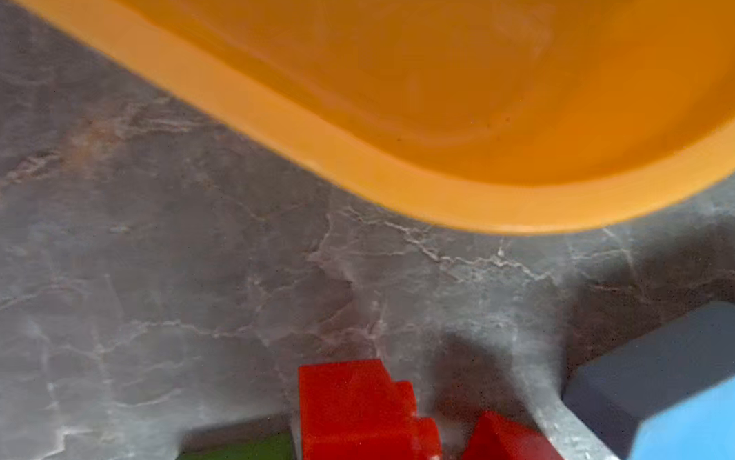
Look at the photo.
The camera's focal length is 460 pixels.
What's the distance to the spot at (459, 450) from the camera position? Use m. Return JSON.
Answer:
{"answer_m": 0.127}
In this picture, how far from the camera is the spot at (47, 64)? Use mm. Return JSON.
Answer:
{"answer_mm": 119}
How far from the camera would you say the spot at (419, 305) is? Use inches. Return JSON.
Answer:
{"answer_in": 4.9}
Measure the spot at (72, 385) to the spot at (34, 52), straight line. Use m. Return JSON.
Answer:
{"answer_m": 0.080}
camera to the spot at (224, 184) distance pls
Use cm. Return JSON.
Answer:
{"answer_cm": 12.1}
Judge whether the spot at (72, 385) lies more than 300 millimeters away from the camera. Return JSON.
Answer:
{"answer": false}
